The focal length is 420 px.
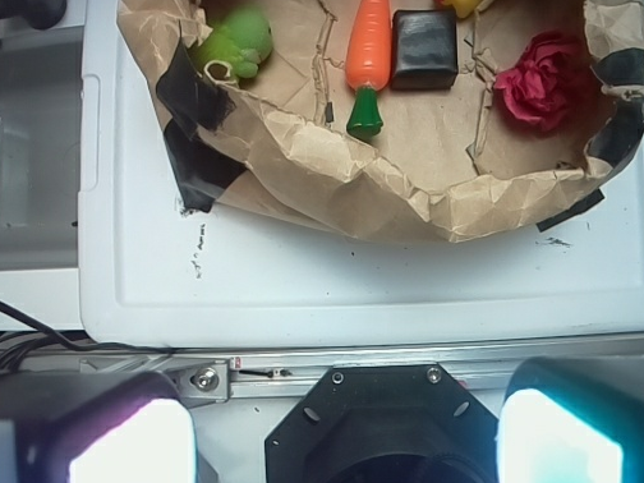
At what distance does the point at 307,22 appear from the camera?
293 millimetres

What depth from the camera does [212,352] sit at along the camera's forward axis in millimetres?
286

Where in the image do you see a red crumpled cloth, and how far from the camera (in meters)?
(538, 83), 0.257 meters

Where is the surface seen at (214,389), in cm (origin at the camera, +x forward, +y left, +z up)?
(28.0, 7.3, -9.9)

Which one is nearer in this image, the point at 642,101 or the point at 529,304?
the point at 642,101

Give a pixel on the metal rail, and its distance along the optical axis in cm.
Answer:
[454,362], 27.5 cm

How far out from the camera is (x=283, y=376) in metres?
0.282

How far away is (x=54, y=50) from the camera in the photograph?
309 mm

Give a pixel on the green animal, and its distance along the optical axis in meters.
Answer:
(238,44), 0.264 meters

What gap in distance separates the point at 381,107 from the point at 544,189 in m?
0.149

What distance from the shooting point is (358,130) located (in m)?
0.267

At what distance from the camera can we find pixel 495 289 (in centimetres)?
27.7

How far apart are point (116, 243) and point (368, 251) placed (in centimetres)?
17.4

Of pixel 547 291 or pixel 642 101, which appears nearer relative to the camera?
pixel 642 101

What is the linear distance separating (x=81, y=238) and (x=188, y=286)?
8.5 centimetres

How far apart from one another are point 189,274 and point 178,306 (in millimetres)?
23

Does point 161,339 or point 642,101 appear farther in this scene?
point 161,339

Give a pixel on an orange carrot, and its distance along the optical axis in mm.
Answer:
(369, 44), 272 mm

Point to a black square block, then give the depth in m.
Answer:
(424,46), 0.273 m

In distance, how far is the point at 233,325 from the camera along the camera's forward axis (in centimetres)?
28.4

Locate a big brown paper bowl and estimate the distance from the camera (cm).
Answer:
(364, 183), 16.8 cm

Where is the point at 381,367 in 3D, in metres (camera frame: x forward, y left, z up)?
(0.269, -0.038, -0.081)

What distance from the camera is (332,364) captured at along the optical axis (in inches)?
10.97
